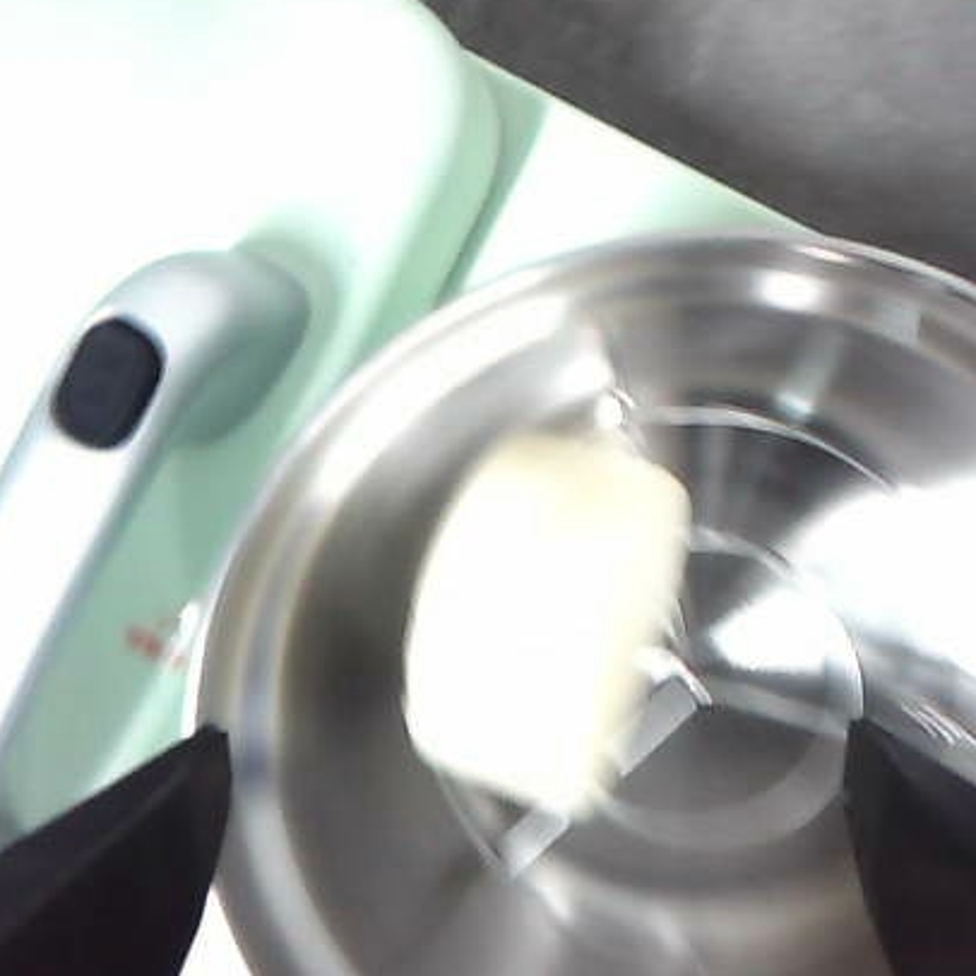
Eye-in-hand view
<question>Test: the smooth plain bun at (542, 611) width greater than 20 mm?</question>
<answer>yes</answer>
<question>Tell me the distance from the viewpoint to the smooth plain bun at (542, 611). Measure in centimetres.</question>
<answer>Looks like 17.6 cm.</answer>
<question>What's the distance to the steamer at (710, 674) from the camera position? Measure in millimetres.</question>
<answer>Looks like 203 mm.</answer>
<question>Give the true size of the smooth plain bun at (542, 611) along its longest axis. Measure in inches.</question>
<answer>2.6 in, roughly.</answer>
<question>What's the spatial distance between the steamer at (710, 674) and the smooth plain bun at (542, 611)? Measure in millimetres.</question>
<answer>Somewhere around 44 mm.</answer>
